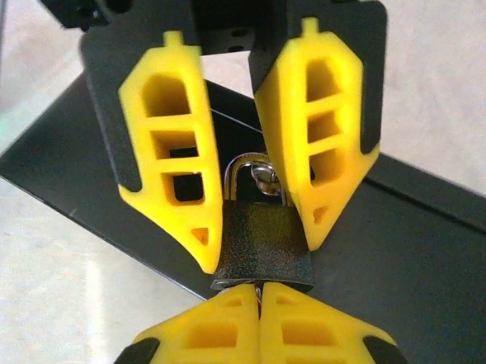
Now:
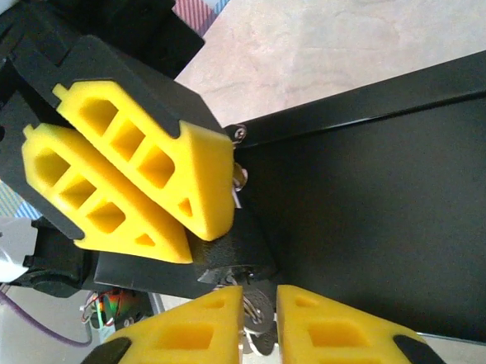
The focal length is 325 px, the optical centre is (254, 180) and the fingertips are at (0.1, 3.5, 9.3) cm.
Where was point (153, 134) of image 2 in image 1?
[349, 137]
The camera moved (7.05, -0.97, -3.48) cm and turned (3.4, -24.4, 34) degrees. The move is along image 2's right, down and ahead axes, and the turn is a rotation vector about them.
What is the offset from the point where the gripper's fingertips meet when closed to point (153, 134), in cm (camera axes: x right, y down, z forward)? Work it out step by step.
Same point in image 1: (349, 137)
Lens distortion: small
Corrected for the turn = (349, 137) rotated by (-3.4, 24.4, -34) degrees = (472, 47)
Disparity in x = 472 - 153 = 319 px
Pixels from centre = 472 - 254 = 218 px
Depth = (focal length × move right - pixels from centre × move ahead) / disparity = (325 × 7.05 - 218 × (-3.48)) / 319 = (2291.25 - (-758.64)) / 319 = 3049.89 / 319 = 9.6 cm
Right of the camera = (x - centre x) × depth / focal length = (153 - 254) × 9.6 / 325 = -3.0 cm
Down from the camera = (y - centre y) × depth / focal length = (134 - 180) × 9.6 / 325 = -1.4 cm
Offset = (right, down, depth) - fingertips = (-3.0, -1.4, 9.6) - (0.1, 3.5, 9.3) = (-3.1, -4.9, 0.3) cm
Is that point where the fingertips would close? no
